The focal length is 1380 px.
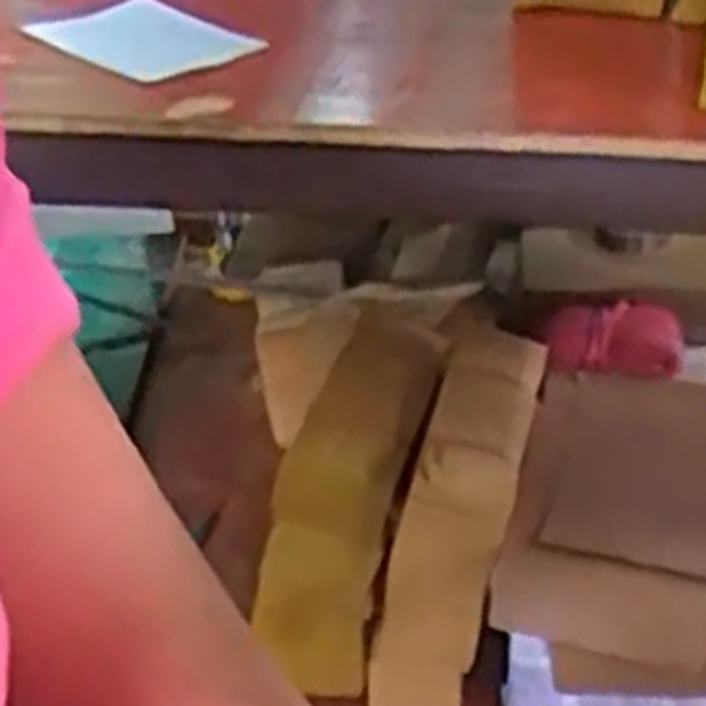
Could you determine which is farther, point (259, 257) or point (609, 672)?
point (259, 257)

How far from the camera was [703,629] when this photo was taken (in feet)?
3.179

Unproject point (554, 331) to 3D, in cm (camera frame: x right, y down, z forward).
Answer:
(17.9, -1.9, 122.3)

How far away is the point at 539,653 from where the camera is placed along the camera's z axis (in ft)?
3.398

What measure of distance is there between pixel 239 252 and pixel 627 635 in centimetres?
77.3

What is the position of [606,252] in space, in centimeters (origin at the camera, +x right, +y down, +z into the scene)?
(24.2, -9.6, 130.2)

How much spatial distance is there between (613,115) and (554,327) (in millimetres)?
376

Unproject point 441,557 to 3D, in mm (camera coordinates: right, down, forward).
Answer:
(66, 153, 1039)

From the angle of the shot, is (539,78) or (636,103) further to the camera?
(539,78)

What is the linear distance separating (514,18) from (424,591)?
1.429 feet

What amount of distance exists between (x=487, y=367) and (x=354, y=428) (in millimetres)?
128

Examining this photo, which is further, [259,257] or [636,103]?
[259,257]

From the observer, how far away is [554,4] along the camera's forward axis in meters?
0.995

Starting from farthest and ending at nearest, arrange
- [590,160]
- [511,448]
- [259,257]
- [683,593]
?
[259,257], [511,448], [683,593], [590,160]

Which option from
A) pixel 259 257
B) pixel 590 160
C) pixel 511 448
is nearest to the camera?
pixel 590 160

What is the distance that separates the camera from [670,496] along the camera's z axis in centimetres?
101.7

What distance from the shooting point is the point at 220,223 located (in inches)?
64.54

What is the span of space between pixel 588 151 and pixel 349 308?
0.523 meters

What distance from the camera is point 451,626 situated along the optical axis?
1.059 meters

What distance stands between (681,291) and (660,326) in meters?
0.081

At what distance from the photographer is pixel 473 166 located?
0.887 metres

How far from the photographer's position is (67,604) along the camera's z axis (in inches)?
13.63

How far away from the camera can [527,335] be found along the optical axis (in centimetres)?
120.0
